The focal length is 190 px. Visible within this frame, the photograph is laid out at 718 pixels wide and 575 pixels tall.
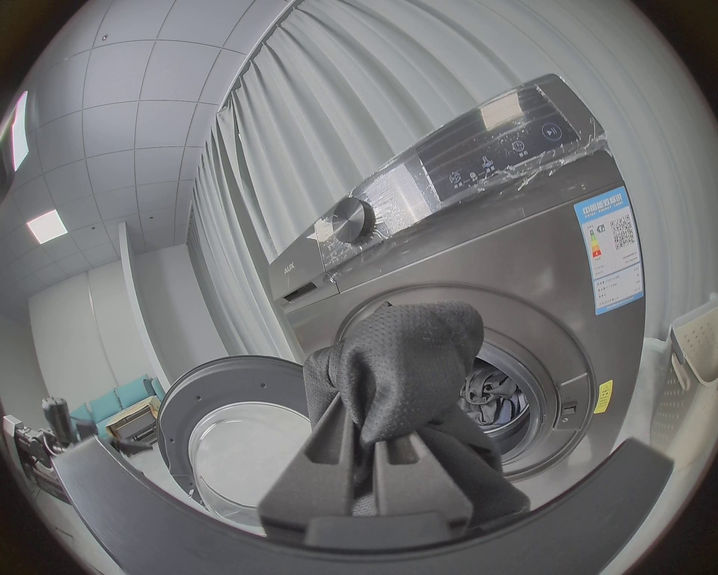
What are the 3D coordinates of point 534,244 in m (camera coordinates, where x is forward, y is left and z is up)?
(0.143, -0.164, 0.040)

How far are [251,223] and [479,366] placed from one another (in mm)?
1634

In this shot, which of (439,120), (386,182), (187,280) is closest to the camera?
(386,182)

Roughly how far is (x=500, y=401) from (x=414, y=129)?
0.925 meters

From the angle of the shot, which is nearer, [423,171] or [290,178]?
[423,171]

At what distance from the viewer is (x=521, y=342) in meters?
0.179

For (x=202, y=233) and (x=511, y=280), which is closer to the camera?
(x=511, y=280)

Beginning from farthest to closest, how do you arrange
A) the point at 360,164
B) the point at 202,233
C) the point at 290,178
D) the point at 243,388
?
1. the point at 202,233
2. the point at 290,178
3. the point at 360,164
4. the point at 243,388

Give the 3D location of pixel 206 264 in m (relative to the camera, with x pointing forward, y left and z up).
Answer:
(2.439, 2.312, 0.334)

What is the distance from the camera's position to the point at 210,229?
1899mm

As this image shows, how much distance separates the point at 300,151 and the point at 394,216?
43.84 inches

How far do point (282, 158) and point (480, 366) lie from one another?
1.428 metres

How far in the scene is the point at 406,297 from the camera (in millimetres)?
251

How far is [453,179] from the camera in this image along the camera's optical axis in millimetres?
165

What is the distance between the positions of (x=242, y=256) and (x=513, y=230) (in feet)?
5.554

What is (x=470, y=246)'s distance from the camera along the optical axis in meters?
0.180

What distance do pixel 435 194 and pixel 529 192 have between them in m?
0.091

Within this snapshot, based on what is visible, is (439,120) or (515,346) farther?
(439,120)

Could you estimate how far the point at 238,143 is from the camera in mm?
1283

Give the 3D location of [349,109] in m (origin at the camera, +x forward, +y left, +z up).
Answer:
(0.730, 0.050, 0.853)

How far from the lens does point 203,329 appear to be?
310.3 cm

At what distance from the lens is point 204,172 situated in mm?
1692

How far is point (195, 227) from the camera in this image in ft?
7.909
